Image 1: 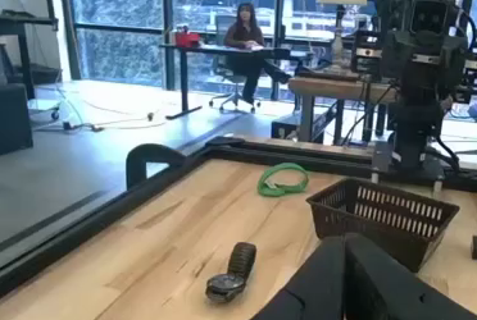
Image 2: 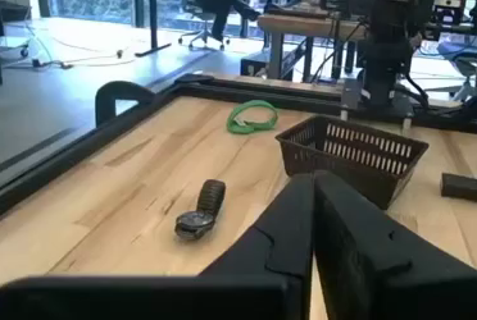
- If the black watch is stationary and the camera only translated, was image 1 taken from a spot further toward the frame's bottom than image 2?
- No
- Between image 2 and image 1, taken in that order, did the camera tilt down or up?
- Up
